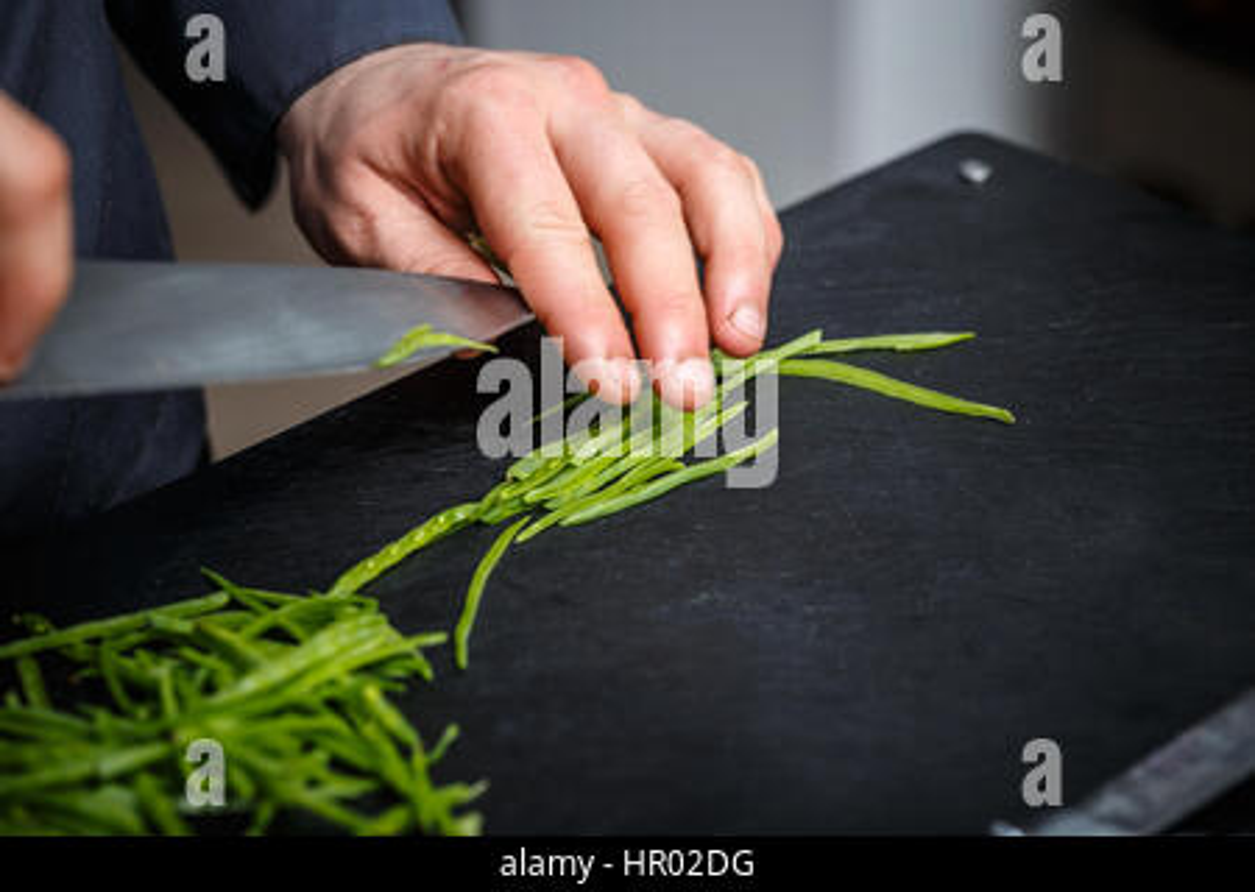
How broad is the shredded green vegetable at (478, 592)? A rough figure will do.
=> The real width of the shredded green vegetable at (478, 592) is roughly 4 mm.
Report the depth value at the shredded green vegetable at (478, 592). A rough figure will do.
=> The camera sees the shredded green vegetable at (478, 592) at a depth of 543 mm.
